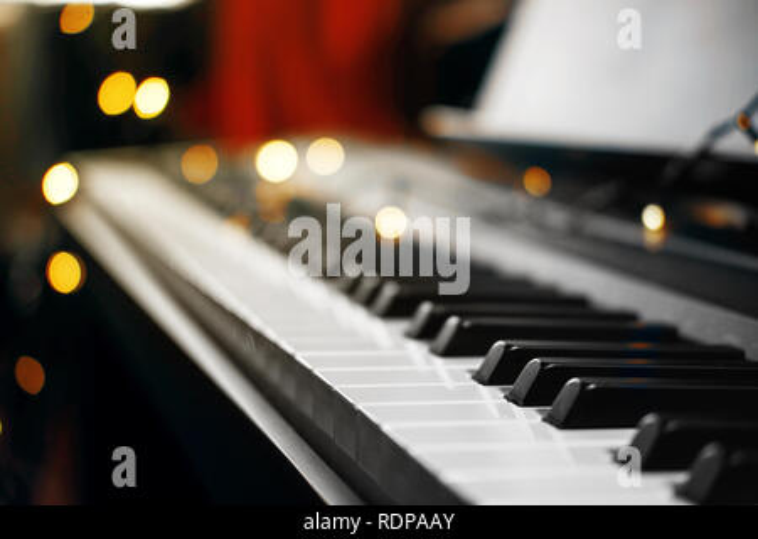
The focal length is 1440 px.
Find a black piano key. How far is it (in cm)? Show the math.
Location: (528, 351)
Opposite edges: (480, 364), (740, 351)
Size in pixels = √((740 - 480)² + (364 - 351)²) = 260 px
Actual size ≈ 7.8 cm
Depth = focal length × actual size / size in pixels = 1440 × 7.8 / 260 = 43.2 cm
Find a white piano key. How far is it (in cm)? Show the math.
Location: (568, 489)
Opposite edges: (452, 482), (671, 489)
Size in pixels = √((671 - 452)² + (489 - 482)²) = 219 px
Actual size ≈ 5.1 cm
Depth = focal length × actual size / size in pixels = 1440 × 5.1 / 219 = 33.5 cm
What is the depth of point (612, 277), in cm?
55.3
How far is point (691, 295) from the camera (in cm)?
49.9
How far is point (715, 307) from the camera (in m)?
0.481
